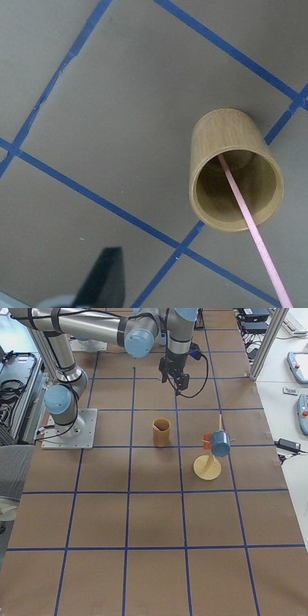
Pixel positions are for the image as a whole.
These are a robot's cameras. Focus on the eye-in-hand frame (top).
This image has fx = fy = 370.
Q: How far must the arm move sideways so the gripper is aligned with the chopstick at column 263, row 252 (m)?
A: Probably 0.033 meters to the right.
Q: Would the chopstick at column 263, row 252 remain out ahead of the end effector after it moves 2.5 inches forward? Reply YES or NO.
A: YES
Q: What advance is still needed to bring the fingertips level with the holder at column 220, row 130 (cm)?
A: Roughly 19.2 centimeters ahead of the tips.
